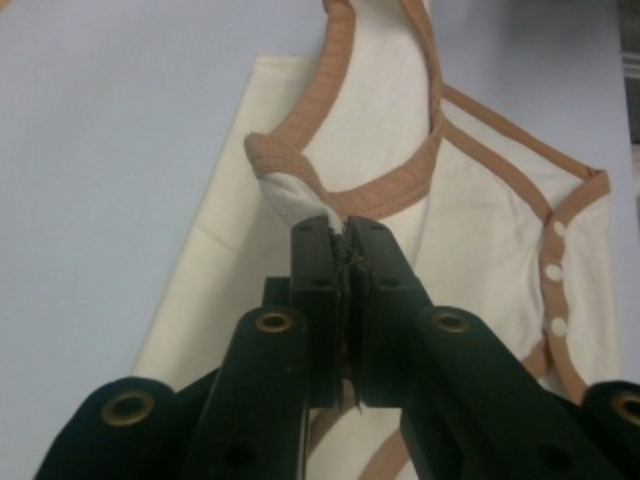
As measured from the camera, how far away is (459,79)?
0.300 meters

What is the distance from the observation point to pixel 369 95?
0.523 ft

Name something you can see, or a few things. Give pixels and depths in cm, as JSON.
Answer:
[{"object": "tan-trimmed neckline", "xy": [353, 197], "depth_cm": 14.0}]

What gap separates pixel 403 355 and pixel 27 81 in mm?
368

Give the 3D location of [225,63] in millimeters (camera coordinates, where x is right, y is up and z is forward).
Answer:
(-71, 132, 319)

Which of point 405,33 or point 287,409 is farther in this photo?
point 405,33

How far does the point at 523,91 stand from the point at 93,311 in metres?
0.297

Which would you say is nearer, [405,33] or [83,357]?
[405,33]

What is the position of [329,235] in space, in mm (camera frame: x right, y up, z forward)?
(2, 1, 109)

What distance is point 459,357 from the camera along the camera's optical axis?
66 millimetres

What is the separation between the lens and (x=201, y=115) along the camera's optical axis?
0.293m

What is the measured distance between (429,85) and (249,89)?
17.2 cm

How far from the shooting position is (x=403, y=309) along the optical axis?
0.081 meters

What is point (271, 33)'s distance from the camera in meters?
0.333

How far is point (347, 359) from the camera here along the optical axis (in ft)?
0.295

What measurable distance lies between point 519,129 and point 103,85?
0.954 feet

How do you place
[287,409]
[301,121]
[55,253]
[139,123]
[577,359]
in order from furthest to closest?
[139,123] > [55,253] > [577,359] > [301,121] > [287,409]

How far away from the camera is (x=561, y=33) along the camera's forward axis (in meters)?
0.319
